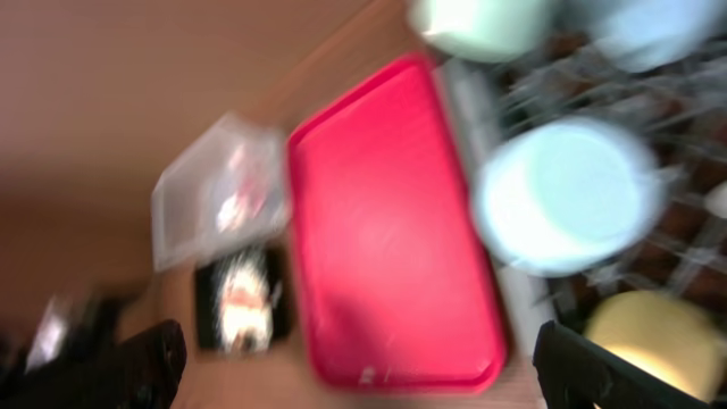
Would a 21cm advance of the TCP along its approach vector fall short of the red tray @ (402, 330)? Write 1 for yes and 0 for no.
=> 1
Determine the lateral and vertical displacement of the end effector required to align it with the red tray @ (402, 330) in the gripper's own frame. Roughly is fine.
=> Right: 5cm and down: 26cm
